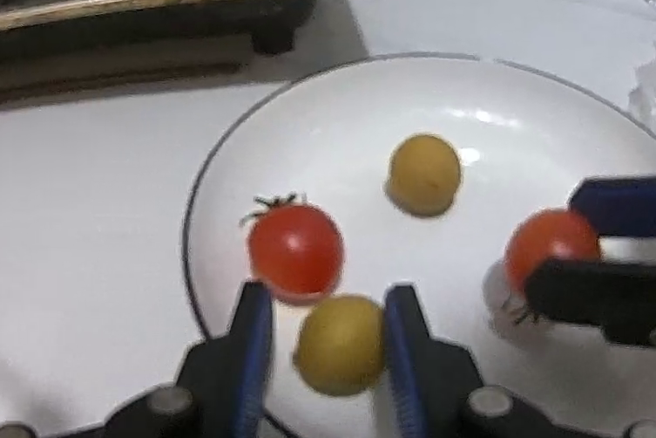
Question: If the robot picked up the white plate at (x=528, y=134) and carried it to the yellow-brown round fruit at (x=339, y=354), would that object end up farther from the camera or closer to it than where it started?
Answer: closer

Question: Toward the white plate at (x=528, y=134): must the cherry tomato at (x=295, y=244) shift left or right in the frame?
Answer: right

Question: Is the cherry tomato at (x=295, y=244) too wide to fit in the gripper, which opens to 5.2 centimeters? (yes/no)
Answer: no

